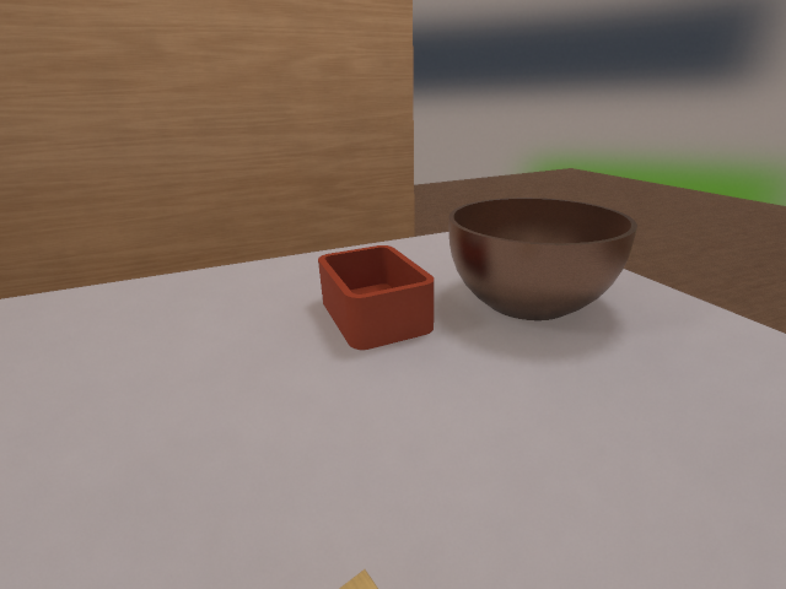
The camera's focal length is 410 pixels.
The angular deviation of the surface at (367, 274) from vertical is 0°.
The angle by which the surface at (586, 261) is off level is 87°.
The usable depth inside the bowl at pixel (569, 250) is 0.066 meters.
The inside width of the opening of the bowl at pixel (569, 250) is 0.125 meters.
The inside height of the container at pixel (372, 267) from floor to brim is 0.034 meters.
